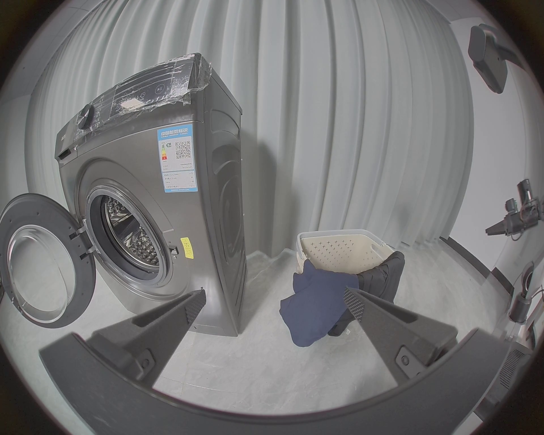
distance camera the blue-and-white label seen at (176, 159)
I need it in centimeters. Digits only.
20.5
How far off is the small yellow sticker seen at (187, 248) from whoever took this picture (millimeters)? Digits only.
281
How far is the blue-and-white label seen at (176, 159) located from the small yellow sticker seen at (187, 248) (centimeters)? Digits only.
17.9
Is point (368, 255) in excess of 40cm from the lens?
yes
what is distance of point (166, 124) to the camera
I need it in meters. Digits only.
0.178
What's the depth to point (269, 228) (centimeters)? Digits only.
87.1
